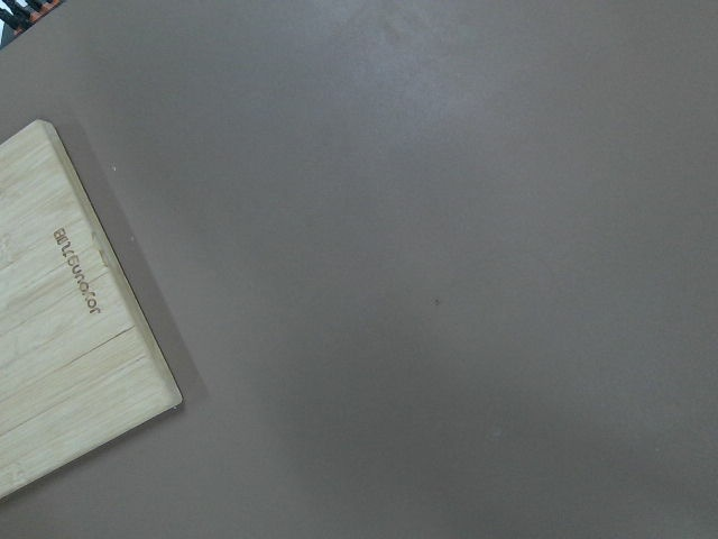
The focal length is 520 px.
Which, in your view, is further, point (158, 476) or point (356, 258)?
point (158, 476)

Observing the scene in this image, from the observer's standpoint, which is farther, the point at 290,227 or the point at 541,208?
the point at 290,227

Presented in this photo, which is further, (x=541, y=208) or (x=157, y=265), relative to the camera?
(x=157, y=265)

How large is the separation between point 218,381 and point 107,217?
0.154 metres

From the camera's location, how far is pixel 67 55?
0.410 metres

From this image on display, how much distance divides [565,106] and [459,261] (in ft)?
0.397

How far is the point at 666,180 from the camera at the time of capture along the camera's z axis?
32.5 cm

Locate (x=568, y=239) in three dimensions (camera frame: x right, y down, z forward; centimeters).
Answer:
(13.5, -1.8, 33.6)

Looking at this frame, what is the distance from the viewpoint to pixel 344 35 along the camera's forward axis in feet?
1.199

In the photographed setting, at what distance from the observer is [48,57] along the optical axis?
41.3 cm

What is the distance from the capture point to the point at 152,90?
1.295ft

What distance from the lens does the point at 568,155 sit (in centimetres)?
33.6

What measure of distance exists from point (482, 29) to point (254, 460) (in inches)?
13.43

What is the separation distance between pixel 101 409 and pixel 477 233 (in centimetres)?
30.1

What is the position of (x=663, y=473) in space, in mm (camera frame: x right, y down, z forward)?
(190, 129, 325)

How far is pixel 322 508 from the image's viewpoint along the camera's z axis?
0.368m

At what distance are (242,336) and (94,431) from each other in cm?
13.2

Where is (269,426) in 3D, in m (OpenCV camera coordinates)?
(-0.066, 0.115, 0.376)

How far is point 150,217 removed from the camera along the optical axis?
0.395 m

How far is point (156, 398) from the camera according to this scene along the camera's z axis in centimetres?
37.6
